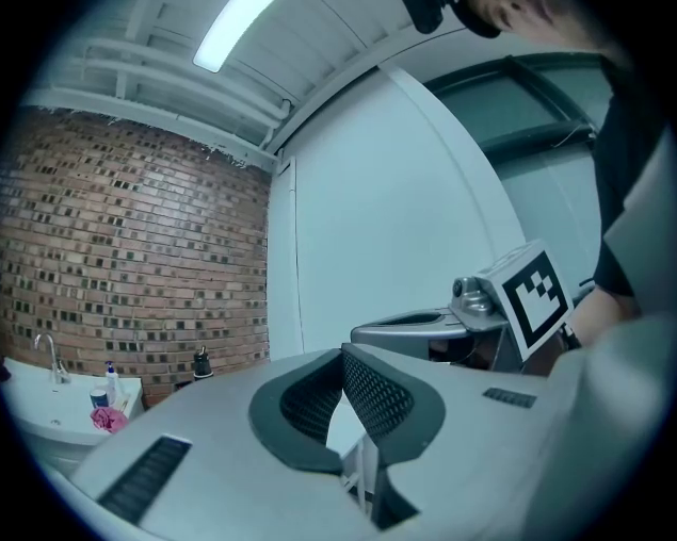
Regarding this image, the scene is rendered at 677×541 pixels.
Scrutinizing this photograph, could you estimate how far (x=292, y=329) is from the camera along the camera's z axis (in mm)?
889

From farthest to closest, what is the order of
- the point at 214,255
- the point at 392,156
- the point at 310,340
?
the point at 214,255 → the point at 310,340 → the point at 392,156

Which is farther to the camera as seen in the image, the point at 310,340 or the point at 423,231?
the point at 310,340

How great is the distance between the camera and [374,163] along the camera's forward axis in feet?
2.196

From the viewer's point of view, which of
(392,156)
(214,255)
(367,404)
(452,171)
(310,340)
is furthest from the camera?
(214,255)

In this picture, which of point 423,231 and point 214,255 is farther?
point 214,255

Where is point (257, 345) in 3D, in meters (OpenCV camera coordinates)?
(-0.560, 0.522, 0.989)

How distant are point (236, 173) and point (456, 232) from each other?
1558mm

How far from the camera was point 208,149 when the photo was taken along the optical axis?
900mm

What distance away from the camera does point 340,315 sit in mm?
699

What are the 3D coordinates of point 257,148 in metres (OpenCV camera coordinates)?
(-0.709, -1.066, 1.117)

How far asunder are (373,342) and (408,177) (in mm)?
660

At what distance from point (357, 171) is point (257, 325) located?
114.1 centimetres

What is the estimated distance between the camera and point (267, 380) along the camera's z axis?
0.063 meters

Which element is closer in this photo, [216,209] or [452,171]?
[452,171]

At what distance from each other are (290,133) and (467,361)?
72.19 inches

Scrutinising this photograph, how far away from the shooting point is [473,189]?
0.406m

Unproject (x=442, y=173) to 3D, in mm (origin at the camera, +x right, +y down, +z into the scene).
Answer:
(382, -358, 474)

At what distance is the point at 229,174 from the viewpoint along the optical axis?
1044 millimetres

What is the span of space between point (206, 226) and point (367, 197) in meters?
1.027

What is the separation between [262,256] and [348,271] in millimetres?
800

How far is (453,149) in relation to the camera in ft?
1.451

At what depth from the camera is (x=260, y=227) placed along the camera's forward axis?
1.209 metres
